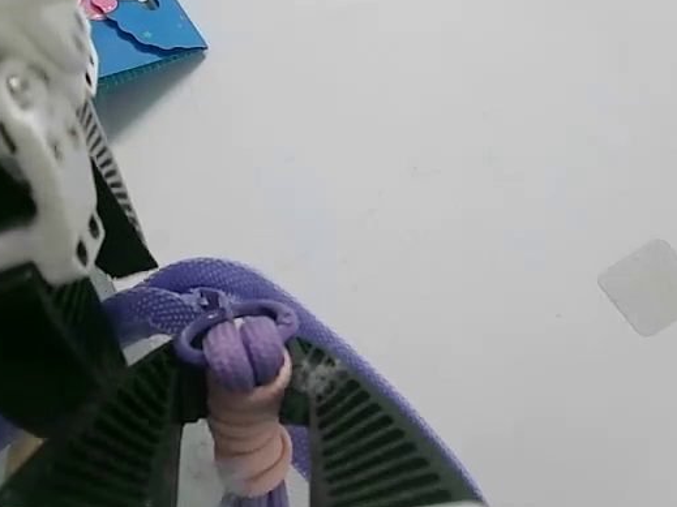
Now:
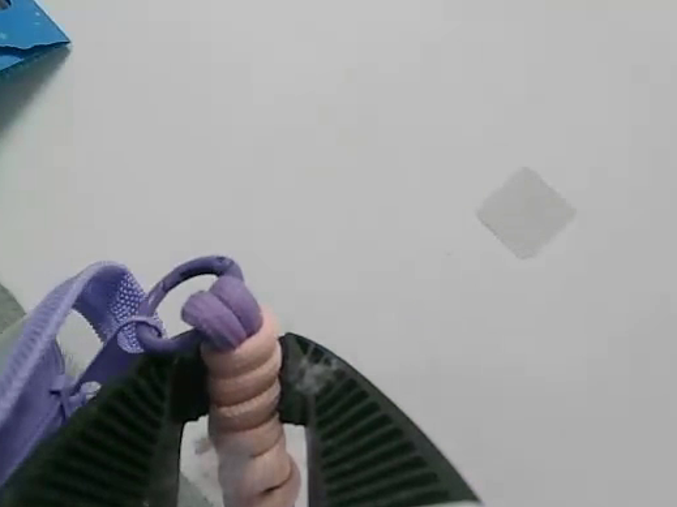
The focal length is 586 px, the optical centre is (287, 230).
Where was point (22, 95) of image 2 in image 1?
[154, 92]
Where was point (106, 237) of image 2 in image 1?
[209, 239]
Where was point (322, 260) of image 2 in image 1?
[421, 298]
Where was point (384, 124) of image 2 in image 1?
[508, 170]
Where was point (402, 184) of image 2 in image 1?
[519, 234]
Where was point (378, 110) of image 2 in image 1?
[505, 155]
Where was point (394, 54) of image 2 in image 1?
[530, 100]
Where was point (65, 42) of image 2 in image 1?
[203, 47]
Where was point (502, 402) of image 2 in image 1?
[595, 484]
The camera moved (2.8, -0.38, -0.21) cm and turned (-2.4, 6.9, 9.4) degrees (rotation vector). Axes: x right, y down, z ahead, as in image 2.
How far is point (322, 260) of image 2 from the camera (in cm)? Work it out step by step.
Same point in image 1: (421, 298)
Lens distortion: small
Corrected for the turn = (421, 298) rotated by (2.4, -6.9, -9.4) degrees = (355, 256)
Disparity in x = 355 - 322 = 33 px
Pixels from centre = 355 - 287 = 68 px
Depth = (focal length * move right - pixels from centre * move ahead) / disparity = (586 * 2.8 - 68 * (-0.21)) / 33 = (1640.8 - (-14.28)) / 33 = 1655.08 / 33 = 50.2 cm
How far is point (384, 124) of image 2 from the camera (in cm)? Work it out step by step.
Same point in image 1: (508, 170)
Lens distortion: small
Corrected for the turn = (508, 170) rotated by (2.4, -6.9, -9.4) degrees = (418, 119)
Disparity in x = 418 - 384 = 34 px
Pixels from centre = 418 - 287 = 131 px
Depth = (focal length * move right - pixels from centre * move ahead) / disparity = (586 * 2.8 - 131 * (-0.21)) / 34 = (1640.8 - (-27.51)) / 34 = 1668.31 / 34 = 49.1 cm
